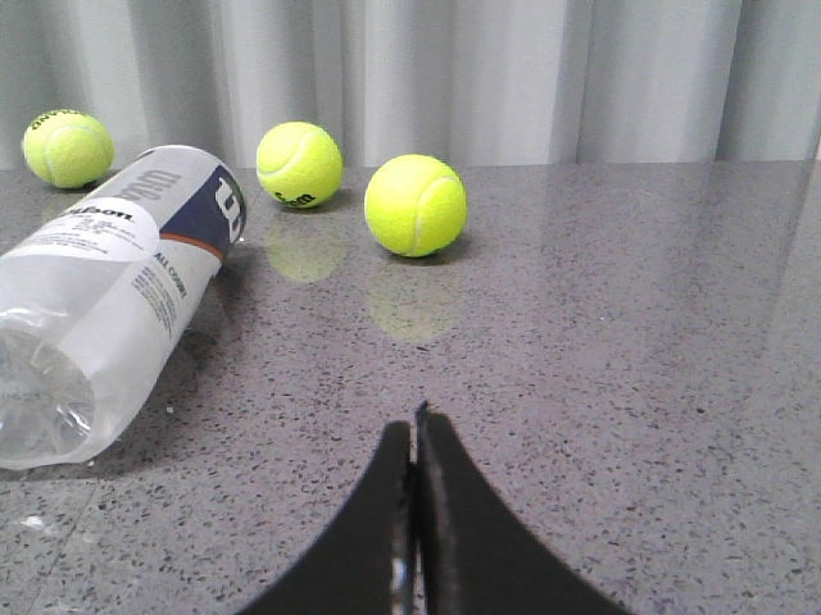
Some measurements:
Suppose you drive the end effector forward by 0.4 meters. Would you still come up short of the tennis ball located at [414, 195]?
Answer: no
